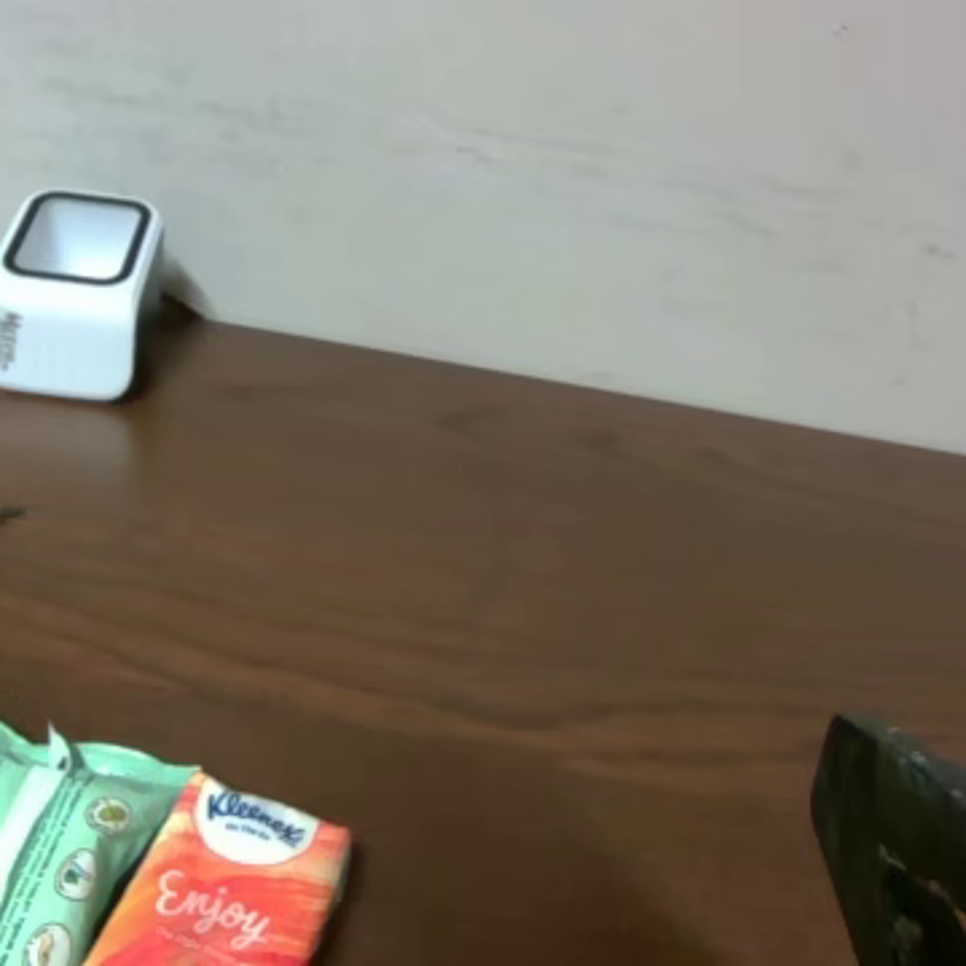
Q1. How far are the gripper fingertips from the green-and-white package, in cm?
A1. 17.1 cm

